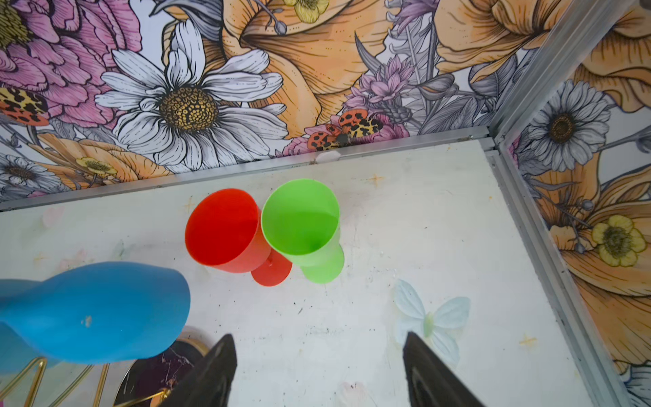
The point at (398, 361) is at a depth of 31.4 centimeters.
From the look of it, the point at (119, 177) is 52.8 centimeters from the camera.
In camera coordinates, the point at (458, 275) has a depth of 34.6 centimeters.
Taking the point at (533, 23) as the reference, the point at (431, 119) is farther away by 13.6 centimeters.
In terms of distance to the camera, between the point at (54, 334) and the point at (170, 40) the larger belongs to the point at (170, 40).
distance from the point at (119, 177) to the point at (170, 40) is roughly 37.9 centimeters
Taking depth into account, the point at (431, 119) and the point at (398, 361) are 40.1 centimeters apart.
